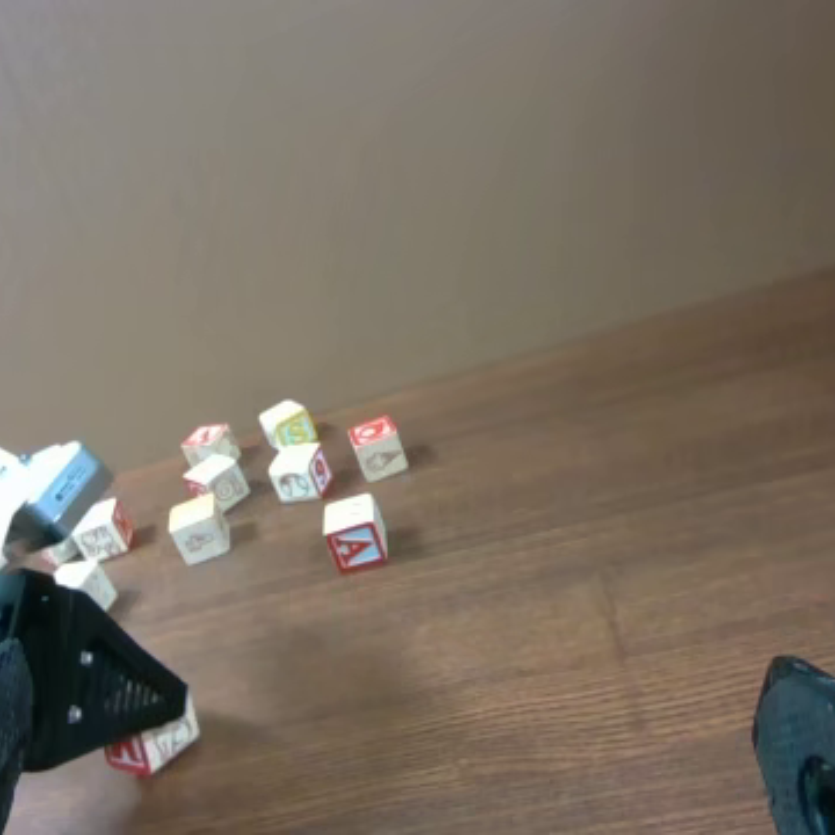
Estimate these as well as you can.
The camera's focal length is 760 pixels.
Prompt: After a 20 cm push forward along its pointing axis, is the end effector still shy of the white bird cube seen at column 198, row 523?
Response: yep

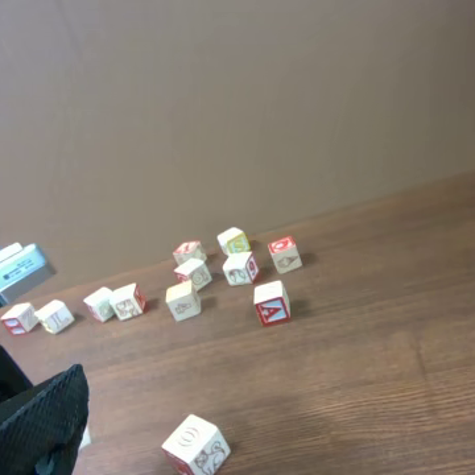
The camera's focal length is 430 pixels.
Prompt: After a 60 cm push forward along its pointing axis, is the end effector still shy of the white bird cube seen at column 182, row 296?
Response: nope

